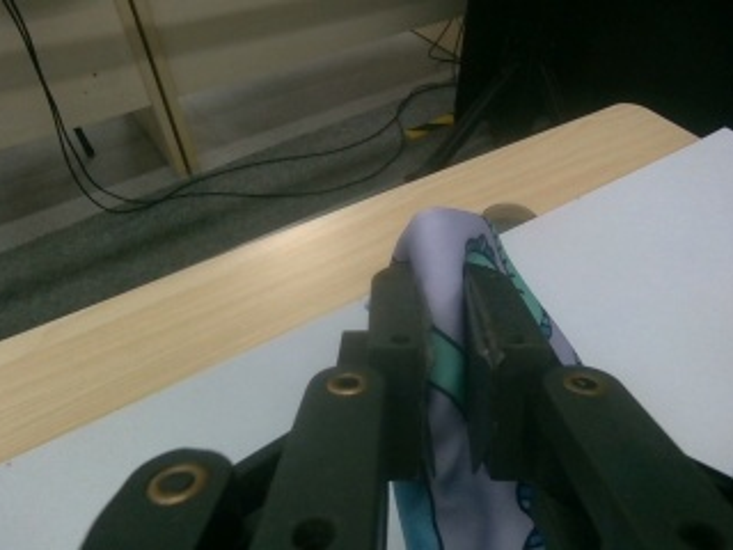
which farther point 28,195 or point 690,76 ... point 28,195
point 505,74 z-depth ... 127.2 centimetres
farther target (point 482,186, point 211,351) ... point 482,186
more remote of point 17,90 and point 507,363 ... point 17,90
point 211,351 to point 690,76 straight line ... 108.6 centimetres
